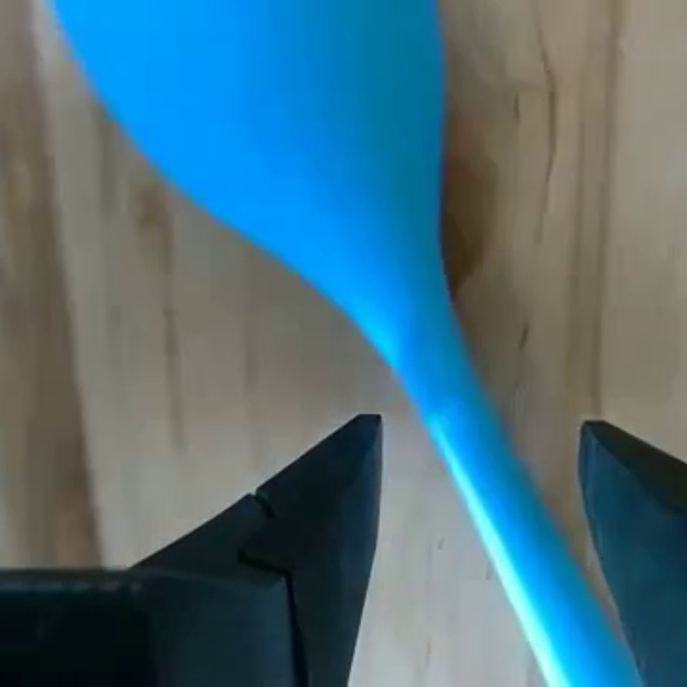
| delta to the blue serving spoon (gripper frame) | Left 31 mm / up 59 mm / back 8 mm |
